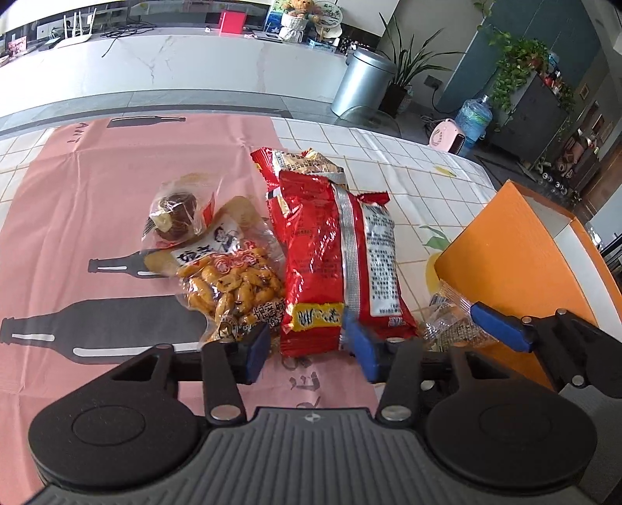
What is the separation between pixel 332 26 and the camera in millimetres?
1257

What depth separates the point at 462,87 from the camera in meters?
1.888

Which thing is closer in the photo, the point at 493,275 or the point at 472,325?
the point at 472,325

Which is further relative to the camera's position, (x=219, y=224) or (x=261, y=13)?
(x=261, y=13)

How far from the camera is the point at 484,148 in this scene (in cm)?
219.2

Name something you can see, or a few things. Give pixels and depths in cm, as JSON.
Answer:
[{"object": "table", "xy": [397, 155], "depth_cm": 39.9}, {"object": "pink cloth", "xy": [78, 218], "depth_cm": 17.8}, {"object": "dark round cake", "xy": [175, 214], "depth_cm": 17.6}, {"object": "red snack packet", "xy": [338, 264], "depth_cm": 16.7}]

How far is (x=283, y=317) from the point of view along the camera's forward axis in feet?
0.525

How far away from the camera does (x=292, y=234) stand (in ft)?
0.587

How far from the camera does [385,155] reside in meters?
0.384

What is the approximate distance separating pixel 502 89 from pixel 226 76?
2.211 meters

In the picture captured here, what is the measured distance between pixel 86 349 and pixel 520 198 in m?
0.318

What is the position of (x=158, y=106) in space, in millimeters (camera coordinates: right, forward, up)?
(-687, 1038, 687)

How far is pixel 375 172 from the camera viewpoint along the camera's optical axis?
1.116 ft

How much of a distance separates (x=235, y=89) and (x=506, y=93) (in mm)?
2190

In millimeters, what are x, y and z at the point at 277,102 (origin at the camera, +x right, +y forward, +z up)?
(-175, 1344, 815)

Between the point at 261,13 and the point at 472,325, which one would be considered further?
the point at 261,13

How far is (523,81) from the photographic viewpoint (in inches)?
63.13

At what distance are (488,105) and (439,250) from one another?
2361mm
